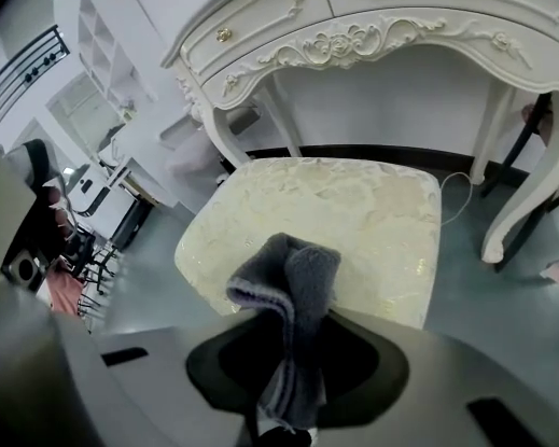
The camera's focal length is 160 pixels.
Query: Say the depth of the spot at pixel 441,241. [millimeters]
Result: It's about 410 mm away.
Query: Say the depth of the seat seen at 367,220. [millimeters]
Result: It's about 136 mm away.
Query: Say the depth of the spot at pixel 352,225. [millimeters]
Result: It's about 140 mm away.
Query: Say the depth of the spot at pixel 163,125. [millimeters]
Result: It's about 812 mm away.
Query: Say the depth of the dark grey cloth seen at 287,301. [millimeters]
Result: It's about 81 mm away.
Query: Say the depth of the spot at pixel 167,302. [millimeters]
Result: It's about 909 mm away.
